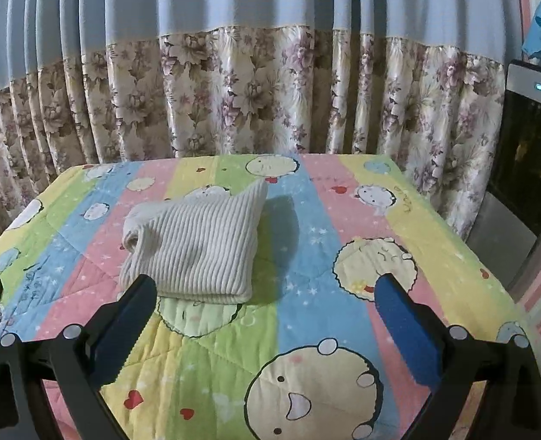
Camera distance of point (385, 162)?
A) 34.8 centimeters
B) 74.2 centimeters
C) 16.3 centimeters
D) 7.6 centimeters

B) 74.2 centimeters

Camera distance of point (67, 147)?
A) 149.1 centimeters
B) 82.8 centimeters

B) 82.8 centimeters

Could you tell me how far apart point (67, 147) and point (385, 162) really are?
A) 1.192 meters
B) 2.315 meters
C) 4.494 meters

A) 1.192 meters

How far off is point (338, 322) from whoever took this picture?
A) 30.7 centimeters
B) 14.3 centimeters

A) 30.7 centimeters

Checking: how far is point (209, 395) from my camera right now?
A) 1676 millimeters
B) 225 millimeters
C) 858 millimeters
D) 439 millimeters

B) 225 millimeters

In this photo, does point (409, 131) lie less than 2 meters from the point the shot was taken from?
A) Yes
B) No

A) Yes

